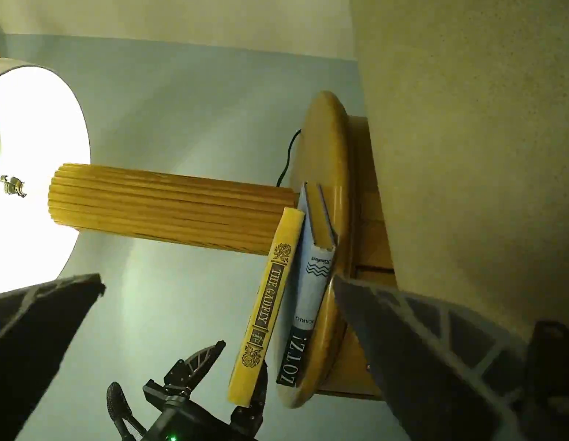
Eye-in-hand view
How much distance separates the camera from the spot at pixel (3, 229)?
777mm.
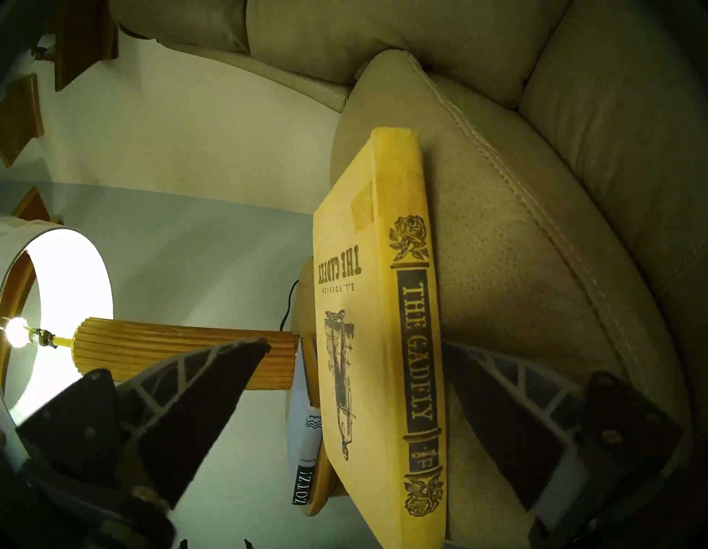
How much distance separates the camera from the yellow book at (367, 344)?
127mm.
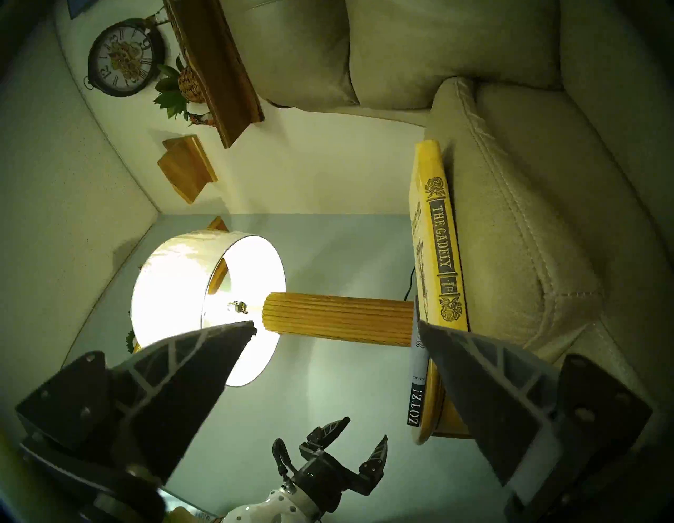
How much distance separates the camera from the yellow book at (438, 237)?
221mm.
